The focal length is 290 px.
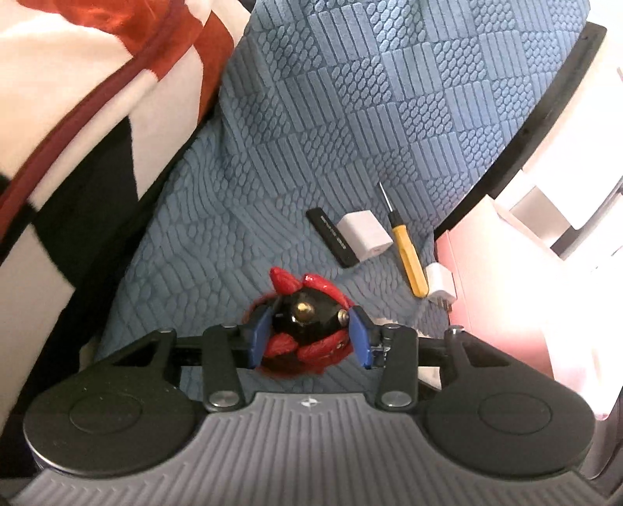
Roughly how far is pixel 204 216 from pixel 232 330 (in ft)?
0.675

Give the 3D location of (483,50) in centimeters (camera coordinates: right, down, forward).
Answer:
(20.4, -23.0, 25.2)

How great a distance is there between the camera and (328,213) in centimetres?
38.1

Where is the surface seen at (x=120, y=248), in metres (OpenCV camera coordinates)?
(-0.153, 0.006, 0.195)

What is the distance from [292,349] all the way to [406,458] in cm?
9.6

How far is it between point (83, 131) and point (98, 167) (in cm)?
3.9

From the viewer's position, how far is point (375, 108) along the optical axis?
0.322m

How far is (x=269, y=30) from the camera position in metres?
0.250

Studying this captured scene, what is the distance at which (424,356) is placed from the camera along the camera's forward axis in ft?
0.301

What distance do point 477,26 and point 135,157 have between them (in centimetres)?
38.0

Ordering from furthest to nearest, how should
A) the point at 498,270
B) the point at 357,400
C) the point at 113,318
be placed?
1. the point at 498,270
2. the point at 113,318
3. the point at 357,400

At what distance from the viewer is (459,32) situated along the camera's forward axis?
24.2 centimetres

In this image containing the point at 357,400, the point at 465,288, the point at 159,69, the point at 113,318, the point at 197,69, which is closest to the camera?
the point at 357,400

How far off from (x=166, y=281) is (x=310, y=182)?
0.215 m

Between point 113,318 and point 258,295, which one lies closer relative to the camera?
point 113,318

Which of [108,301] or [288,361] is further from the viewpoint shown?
[108,301]

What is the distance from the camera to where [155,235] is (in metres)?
0.233

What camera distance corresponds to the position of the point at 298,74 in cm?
28.8

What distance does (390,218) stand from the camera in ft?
1.274

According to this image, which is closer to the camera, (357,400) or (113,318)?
(357,400)

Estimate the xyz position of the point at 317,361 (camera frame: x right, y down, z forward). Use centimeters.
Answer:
(0.2, 5.8, 13.3)

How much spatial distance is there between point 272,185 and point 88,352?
27.1 centimetres

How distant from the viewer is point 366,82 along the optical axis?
0.298m
